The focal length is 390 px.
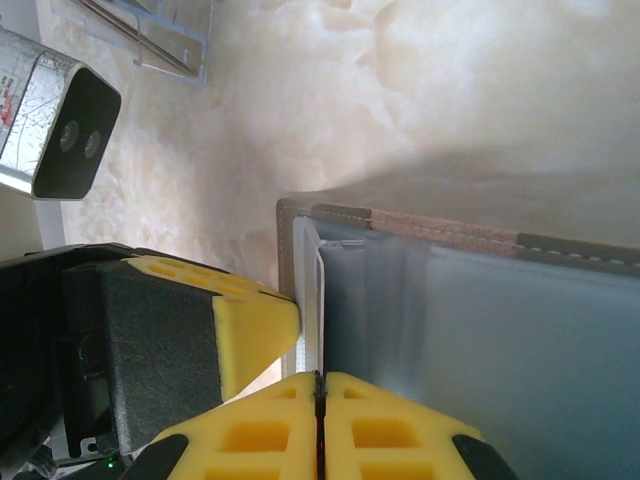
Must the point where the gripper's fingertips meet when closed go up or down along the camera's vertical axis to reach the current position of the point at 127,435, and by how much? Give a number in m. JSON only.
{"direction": "down", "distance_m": 0.025}

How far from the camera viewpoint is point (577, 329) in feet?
0.269

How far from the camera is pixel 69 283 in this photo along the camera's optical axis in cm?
11.8

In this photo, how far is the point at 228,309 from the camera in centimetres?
12.1

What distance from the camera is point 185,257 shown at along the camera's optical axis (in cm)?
24.1

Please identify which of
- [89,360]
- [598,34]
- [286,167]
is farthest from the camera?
[286,167]

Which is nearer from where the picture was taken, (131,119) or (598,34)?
(598,34)

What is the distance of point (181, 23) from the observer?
19.1cm

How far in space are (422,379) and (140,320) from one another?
8.5 cm

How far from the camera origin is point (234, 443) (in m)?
0.068

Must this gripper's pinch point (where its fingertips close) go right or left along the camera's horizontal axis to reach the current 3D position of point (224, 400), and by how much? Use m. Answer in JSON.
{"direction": "left", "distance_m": 0.031}

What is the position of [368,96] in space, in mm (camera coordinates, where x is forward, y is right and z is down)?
(119, 15, -45)

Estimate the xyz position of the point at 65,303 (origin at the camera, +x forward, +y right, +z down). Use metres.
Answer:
(0.121, -0.079, 0.018)

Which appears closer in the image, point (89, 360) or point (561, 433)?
point (561, 433)

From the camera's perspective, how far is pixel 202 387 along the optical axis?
123 mm

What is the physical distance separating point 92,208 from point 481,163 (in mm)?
424

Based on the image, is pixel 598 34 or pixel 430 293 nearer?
pixel 598 34

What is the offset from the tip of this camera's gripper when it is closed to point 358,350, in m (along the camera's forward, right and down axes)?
(0.036, 0.012, 0.000)

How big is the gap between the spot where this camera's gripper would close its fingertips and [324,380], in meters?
0.011

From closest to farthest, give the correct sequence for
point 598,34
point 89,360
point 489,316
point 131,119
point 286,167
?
1. point 598,34
2. point 489,316
3. point 89,360
4. point 286,167
5. point 131,119

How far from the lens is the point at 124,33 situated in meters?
0.166

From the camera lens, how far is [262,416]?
0.070m

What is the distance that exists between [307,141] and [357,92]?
28 mm

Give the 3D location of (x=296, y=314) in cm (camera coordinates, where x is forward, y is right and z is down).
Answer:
(15.0, -0.9, 2.7)

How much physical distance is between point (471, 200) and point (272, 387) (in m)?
0.065

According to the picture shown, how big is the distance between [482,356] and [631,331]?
3.2 centimetres

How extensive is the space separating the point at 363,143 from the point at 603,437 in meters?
0.095
